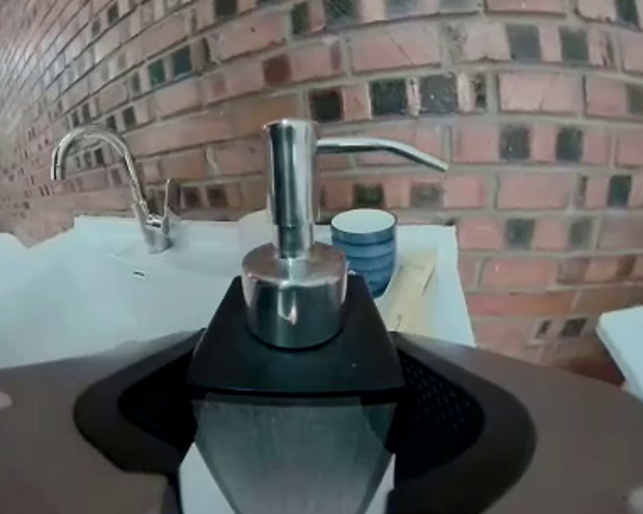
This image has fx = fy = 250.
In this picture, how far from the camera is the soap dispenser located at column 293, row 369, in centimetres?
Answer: 8.8 cm
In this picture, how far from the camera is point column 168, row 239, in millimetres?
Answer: 445 mm
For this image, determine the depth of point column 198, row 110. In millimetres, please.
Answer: 347 mm
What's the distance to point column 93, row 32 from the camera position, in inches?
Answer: 12.0 in
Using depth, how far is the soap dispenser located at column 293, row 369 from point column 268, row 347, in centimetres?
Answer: 1.3 cm
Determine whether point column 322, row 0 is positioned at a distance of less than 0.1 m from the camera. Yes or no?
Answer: No
